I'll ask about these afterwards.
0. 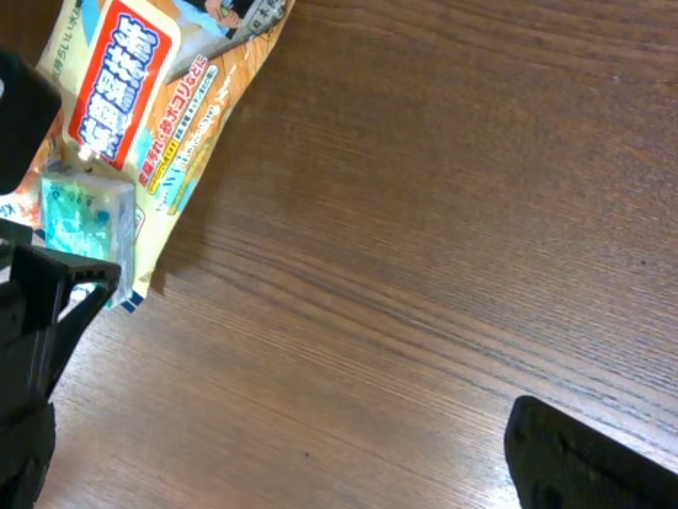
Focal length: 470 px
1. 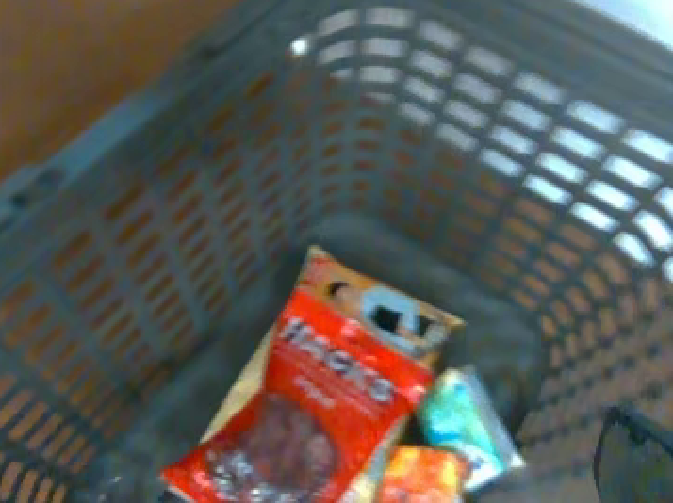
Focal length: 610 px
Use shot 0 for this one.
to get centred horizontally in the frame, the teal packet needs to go right.
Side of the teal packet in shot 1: right.
